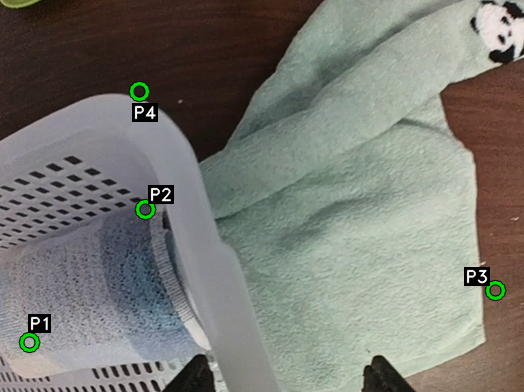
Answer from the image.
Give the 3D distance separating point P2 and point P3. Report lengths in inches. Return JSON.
{"answer_in": 9.8}
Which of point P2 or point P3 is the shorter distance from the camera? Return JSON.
{"answer": "point P2"}
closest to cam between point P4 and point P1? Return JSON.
{"answer": "point P1"}
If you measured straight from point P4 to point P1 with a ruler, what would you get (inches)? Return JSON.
{"answer_in": 7.1}
